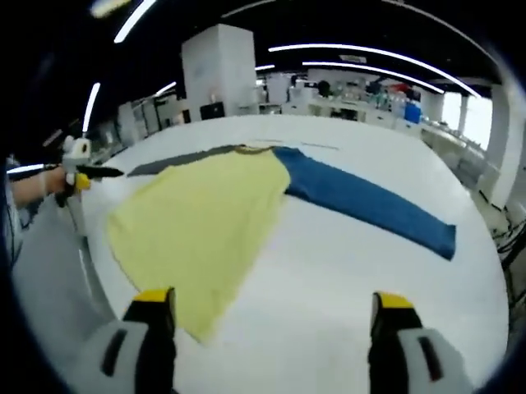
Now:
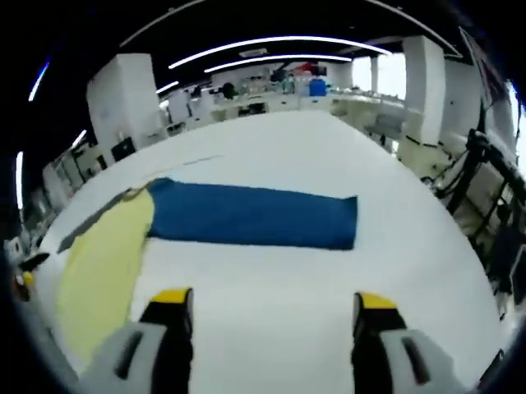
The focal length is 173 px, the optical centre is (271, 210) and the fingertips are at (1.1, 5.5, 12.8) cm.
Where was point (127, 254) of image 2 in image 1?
[250, 202]
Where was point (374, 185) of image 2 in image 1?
[465, 222]
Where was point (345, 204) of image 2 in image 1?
[447, 227]
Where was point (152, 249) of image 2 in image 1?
[288, 205]
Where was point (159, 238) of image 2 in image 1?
[297, 198]
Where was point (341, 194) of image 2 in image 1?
[444, 219]
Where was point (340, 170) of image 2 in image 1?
[442, 200]
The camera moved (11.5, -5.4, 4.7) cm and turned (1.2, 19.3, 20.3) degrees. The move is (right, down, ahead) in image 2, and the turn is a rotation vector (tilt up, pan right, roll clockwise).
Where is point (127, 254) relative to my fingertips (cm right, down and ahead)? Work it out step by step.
Match in image 1: (250, 202)
Lens distortion: too large to triangulate
Depth by eye ≈ 18.5 cm
Right of the camera ≈ -21.2 cm
Down from the camera ≈ 6.5 cm
From the fingertips = (right, down, depth) - fingertips = (-21.2, 6.5, 18.5) - (1.1, 5.5, 12.8) = (-22.3, 1.0, 5.7) cm
Between the fingers? no
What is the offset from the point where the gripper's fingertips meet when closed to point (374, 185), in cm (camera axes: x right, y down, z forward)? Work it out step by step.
Match in image 1: (465, 222)
Lens distortion: too large to triangulate
Depth by eye ≈ 24.7 cm
Right of the camera ≈ 17.0 cm
Down from the camera ≈ -4.1 cm
From the fingertips = (right, down, depth) - fingertips = (17.0, -4.1, 24.7) - (1.1, 5.5, 12.8) = (15.9, -9.6, 11.9) cm
Between the fingers? no
